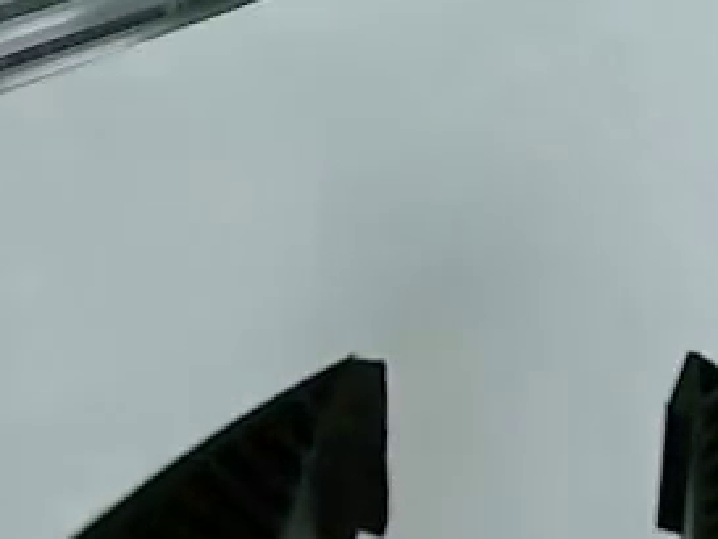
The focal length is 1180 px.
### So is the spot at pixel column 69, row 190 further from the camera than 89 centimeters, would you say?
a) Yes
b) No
b

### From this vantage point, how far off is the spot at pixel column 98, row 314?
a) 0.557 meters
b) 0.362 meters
b

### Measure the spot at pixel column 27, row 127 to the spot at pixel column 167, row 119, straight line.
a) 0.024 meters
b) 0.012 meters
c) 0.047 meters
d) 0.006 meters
c

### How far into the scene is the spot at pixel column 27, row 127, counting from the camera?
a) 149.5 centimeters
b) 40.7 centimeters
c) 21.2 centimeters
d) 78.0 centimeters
b

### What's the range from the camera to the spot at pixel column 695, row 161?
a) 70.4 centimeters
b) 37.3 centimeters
b

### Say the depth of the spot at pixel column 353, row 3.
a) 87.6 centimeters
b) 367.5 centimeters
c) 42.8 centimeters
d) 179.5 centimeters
c

